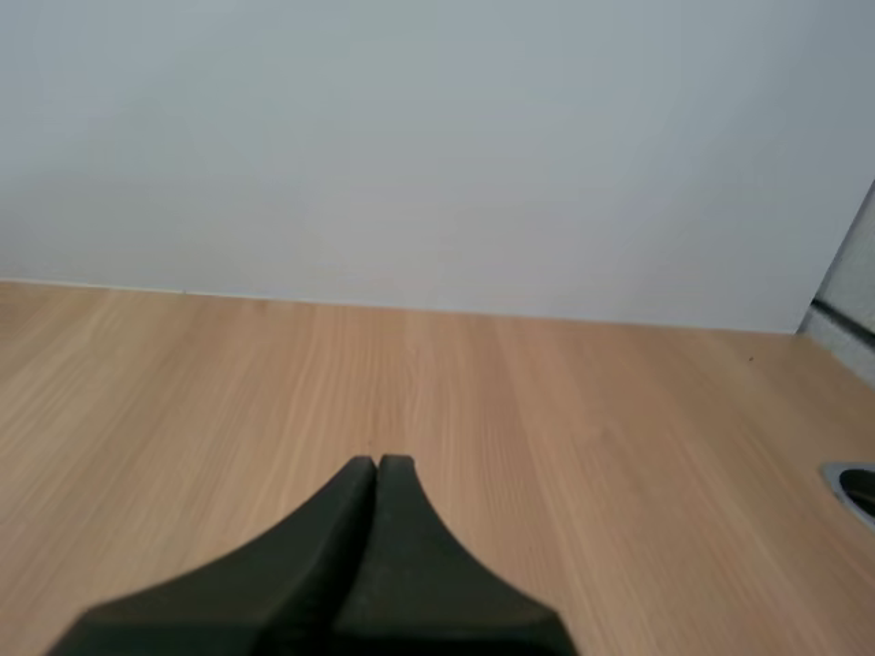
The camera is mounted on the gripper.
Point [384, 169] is 0.128 metres above the table.
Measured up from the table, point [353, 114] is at 0.168 metres.
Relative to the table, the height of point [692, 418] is 0.000 metres.
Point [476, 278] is 0.036 metres above the table.
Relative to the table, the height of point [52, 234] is 0.047 metres.
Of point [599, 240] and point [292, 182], point [292, 182] is higher.
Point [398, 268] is 0.040 metres above the table.
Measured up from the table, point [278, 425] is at 0.000 metres.
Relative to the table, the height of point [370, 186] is 0.113 metres.
